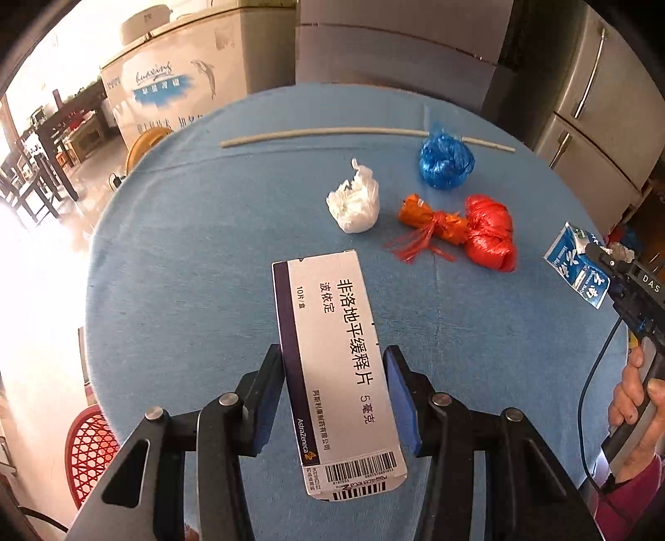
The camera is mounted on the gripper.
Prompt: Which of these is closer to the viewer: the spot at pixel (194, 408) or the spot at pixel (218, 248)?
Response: the spot at pixel (194, 408)

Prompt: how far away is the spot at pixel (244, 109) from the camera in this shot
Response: 0.394 m

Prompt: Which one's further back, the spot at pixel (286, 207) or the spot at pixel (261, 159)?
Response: the spot at pixel (261, 159)

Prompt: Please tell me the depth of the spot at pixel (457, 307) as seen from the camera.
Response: 0.202 m

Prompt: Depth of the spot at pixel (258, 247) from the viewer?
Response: 0.222 m

